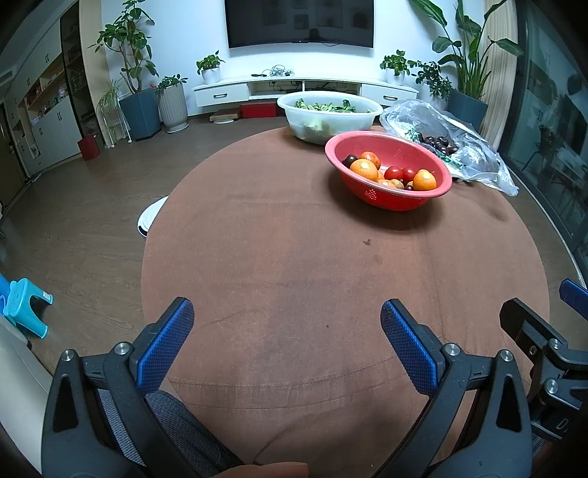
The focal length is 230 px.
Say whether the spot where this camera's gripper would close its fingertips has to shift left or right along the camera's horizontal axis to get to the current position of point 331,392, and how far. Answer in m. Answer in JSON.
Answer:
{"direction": "right", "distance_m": 0.036}

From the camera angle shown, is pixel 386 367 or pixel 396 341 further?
pixel 386 367

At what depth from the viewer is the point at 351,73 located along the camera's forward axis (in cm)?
173.1

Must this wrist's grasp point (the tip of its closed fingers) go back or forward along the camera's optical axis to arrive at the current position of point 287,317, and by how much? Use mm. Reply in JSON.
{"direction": "forward", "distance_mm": 71}

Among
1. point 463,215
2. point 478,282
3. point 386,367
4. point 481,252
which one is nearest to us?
point 386,367

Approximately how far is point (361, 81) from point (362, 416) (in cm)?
212.1

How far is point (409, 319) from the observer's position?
0.08 meters

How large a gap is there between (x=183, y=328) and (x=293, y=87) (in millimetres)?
2276

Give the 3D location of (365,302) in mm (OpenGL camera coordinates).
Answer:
(77, -66, -207)

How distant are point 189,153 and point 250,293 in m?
1.67

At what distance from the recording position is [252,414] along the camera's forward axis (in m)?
0.14

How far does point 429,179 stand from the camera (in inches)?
10.50

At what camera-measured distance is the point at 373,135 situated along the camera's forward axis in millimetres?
358

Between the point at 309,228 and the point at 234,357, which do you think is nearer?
the point at 234,357

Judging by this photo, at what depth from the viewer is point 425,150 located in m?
0.32

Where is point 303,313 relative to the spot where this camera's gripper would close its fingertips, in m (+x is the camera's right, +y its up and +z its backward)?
(0.016, -0.038, -0.072)

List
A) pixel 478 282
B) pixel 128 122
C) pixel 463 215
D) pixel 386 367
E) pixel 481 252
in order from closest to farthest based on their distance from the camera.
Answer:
pixel 386 367 → pixel 478 282 → pixel 481 252 → pixel 463 215 → pixel 128 122

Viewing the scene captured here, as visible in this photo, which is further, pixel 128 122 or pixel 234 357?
pixel 128 122

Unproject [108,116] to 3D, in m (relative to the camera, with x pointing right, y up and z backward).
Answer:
(-2.082, 1.389, -1.747)

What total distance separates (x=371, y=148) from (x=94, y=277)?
4.095ft

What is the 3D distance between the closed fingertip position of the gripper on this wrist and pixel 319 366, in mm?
87

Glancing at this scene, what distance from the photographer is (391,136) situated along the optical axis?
13.89 inches

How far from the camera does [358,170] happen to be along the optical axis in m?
0.27

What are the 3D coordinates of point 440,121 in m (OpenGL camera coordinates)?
(0.344, 0.255, -0.375)

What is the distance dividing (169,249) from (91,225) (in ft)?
4.54

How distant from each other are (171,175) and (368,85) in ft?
5.70

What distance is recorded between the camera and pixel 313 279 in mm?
229
